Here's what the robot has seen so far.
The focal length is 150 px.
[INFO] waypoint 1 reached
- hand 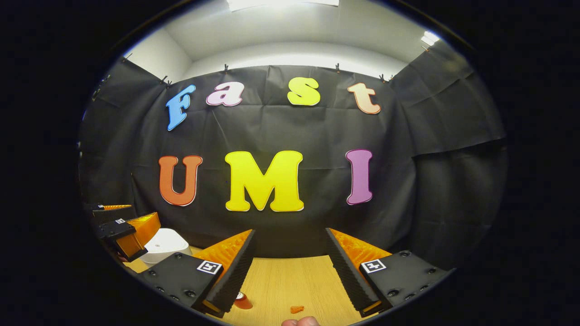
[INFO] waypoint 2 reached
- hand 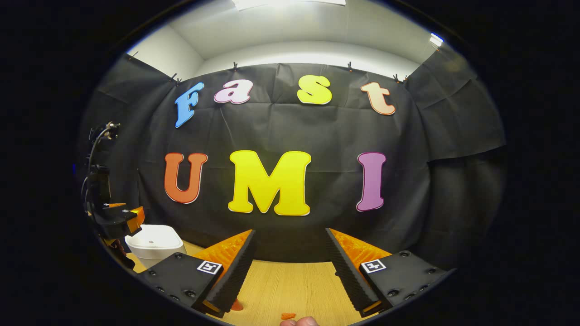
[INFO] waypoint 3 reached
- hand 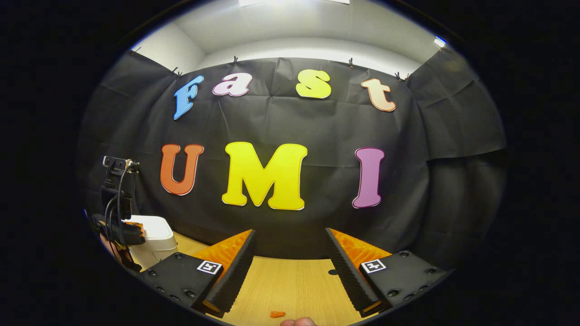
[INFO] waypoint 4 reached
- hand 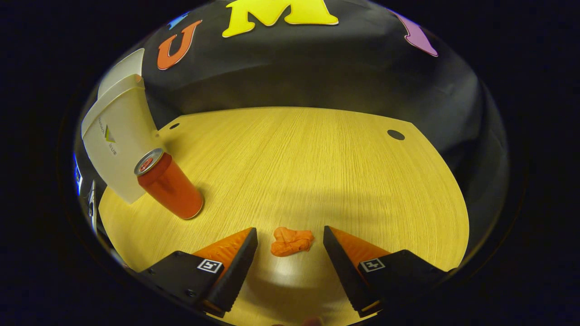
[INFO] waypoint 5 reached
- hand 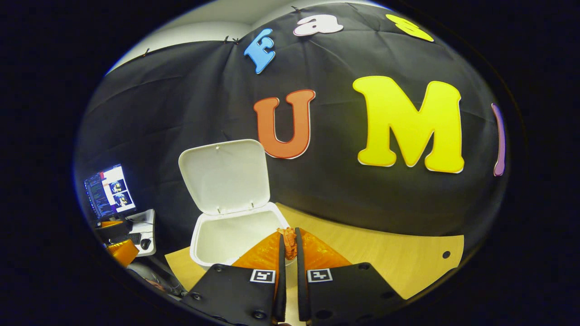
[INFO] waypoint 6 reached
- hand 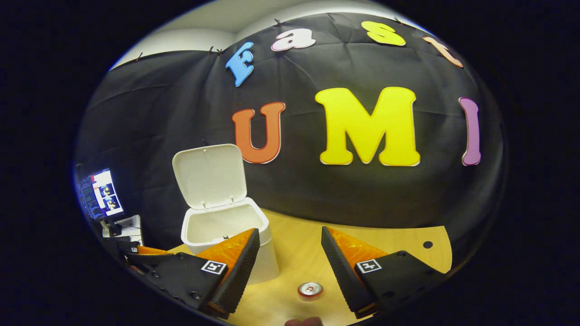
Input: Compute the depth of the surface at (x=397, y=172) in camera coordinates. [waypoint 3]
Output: Relative to the camera, the surface at (x=397, y=172) sits at a depth of 58.6 centimetres.
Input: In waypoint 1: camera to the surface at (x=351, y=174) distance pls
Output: The distance from the camera to the surface at (x=351, y=174) comes out to 66.4 centimetres.
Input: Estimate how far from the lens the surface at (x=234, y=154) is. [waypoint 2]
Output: From the look of it, the surface at (x=234, y=154) is 63.8 centimetres from the camera.
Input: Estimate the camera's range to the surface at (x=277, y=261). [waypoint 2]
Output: The surface at (x=277, y=261) sits 60.8 centimetres from the camera.
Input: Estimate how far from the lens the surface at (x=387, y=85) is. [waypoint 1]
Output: The distance from the camera to the surface at (x=387, y=85) comes out to 86.0 centimetres.
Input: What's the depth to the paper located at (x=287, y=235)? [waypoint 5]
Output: The camera sees the paper located at (x=287, y=235) at a depth of 12.1 centimetres.
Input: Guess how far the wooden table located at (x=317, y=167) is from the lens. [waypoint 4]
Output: From where the picture was taken, the wooden table located at (x=317, y=167) is about 24.7 centimetres away.
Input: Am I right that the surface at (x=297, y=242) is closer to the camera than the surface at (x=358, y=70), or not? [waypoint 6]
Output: no
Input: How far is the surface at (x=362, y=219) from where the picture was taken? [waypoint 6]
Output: From where the picture was taken, the surface at (x=362, y=219) is about 53.1 centimetres away.
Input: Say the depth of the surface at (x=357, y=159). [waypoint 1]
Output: The camera is separated from the surface at (x=357, y=159) by 67.6 centimetres.
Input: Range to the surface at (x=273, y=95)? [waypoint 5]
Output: The range from the camera to the surface at (x=273, y=95) is 55.4 centimetres.
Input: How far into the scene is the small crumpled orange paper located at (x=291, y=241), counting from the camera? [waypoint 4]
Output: From the lens, the small crumpled orange paper located at (x=291, y=241) is about 14.0 centimetres away.
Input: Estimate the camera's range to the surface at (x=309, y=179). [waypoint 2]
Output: The estimated depth of the surface at (x=309, y=179) from the camera is 60.5 centimetres.
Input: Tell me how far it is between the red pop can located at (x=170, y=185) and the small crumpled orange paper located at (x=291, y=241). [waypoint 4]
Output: The distance from the red pop can located at (x=170, y=185) to the small crumpled orange paper located at (x=291, y=241) is 16.0 centimetres.
